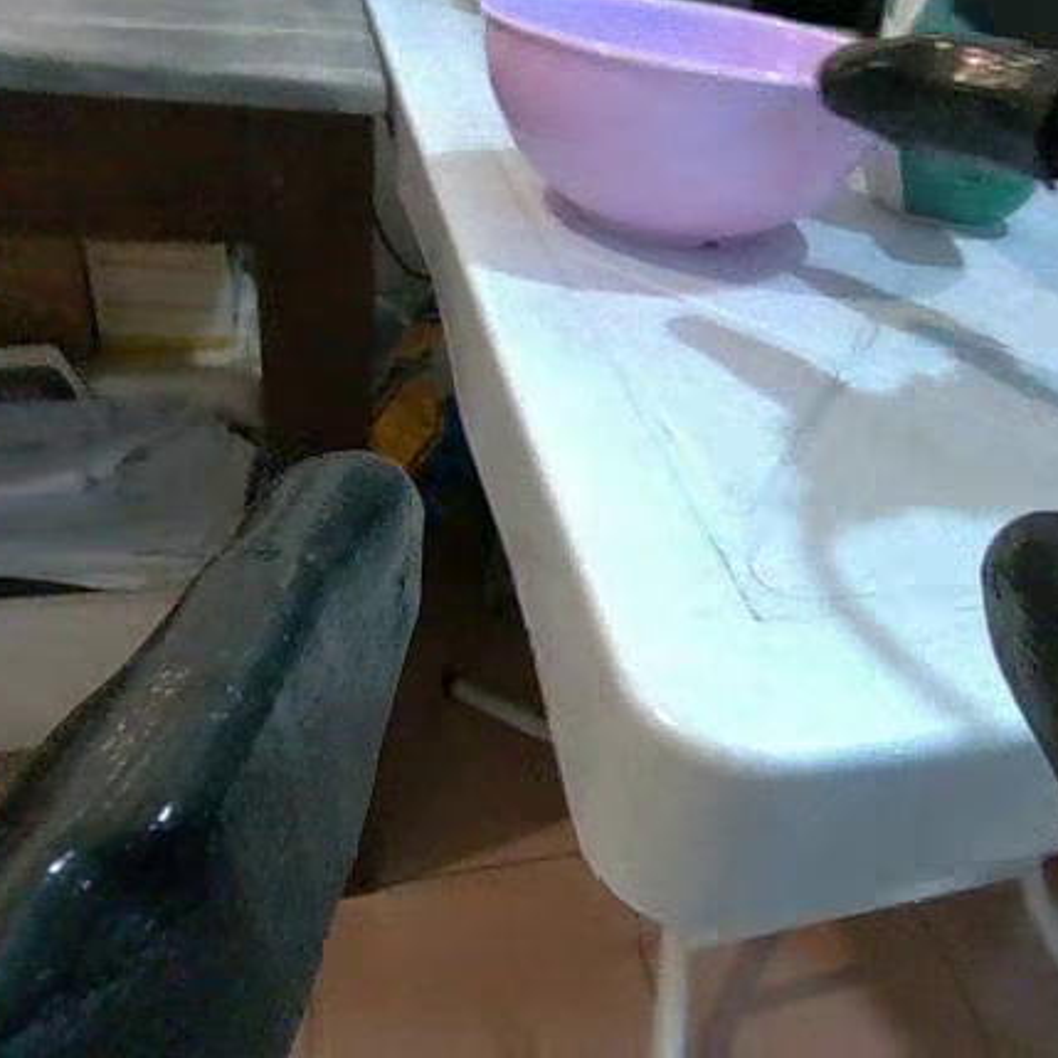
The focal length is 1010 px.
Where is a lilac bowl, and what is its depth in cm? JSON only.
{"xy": [669, 114], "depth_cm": 29.0}
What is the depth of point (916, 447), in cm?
25.1
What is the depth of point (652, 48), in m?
0.407
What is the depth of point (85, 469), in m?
0.906
